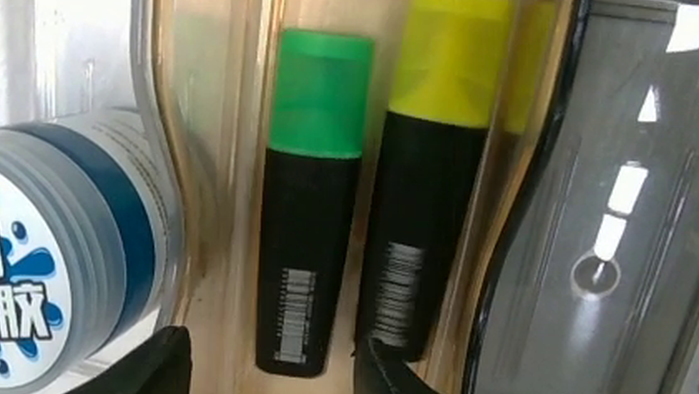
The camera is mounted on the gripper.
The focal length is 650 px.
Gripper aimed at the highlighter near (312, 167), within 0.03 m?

Yes.

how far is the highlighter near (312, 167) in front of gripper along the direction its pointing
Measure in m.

0.057 m.

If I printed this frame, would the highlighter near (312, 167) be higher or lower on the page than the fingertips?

Higher.

